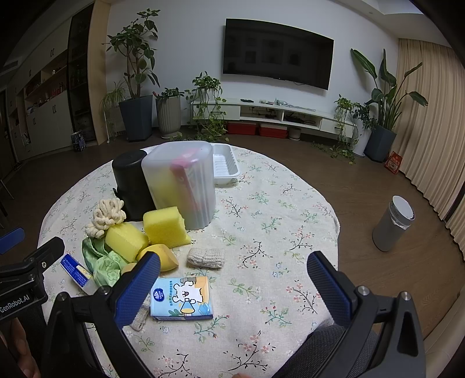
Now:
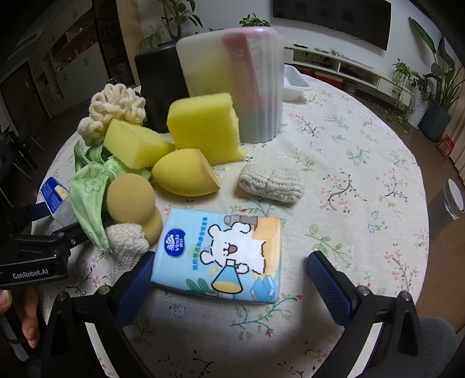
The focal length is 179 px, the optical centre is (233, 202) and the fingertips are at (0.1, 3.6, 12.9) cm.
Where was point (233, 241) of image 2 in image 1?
[186, 290]
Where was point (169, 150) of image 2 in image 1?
[147, 245]
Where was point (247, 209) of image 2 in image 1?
[194, 273]
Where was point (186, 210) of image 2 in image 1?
[161, 278]
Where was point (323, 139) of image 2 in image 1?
[244, 217]
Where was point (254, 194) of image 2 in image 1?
[197, 265]
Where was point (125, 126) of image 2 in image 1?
[120, 235]
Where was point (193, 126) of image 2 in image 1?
[159, 230]
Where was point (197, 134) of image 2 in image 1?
[161, 233]
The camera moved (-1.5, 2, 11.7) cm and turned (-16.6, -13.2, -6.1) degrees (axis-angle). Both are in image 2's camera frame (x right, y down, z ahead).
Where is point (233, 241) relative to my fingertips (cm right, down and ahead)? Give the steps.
Same point in image 1: (186, 290)
Lens distortion: too large to triangulate
Depth ~ 9.8 cm
Right of the camera = (x - centre x) * depth / focal length = (233 - 233) * 9.8 / 179 = 0.0 cm
Down from the camera = (y - centre y) * depth / focal length = (241 - 202) * 9.8 / 179 = 2.1 cm
From the fingertips = (right, down, depth) - fingertips = (0.0, 2.1, 9.8) - (0.1, 3.6, 12.9) = (-0.1, -1.5, -3.1) cm
Is that point where the fingertips would close? no
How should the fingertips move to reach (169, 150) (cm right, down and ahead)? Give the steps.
Same point in image 1: (147, 245)
Lens distortion: too large to triangulate
Depth ~ 14.3 cm
Right of the camera ~ -5.5 cm
Down from the camera ~ -4.5 cm
From the fingertips = (right, down, depth) - fingertips = (-5.5, -4.5, 14.3) - (0.1, 3.6, 12.9) = (-5.6, -8.1, 1.4) cm
Is that point where the fingertips would close? no
